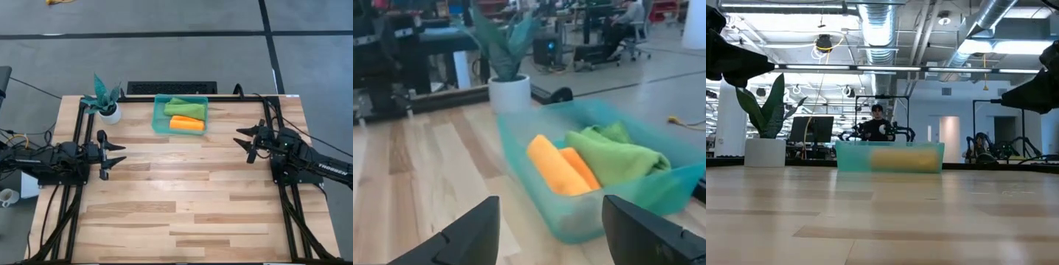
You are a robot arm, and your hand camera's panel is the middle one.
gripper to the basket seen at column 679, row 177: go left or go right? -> right
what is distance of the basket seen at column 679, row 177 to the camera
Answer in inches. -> 11.4
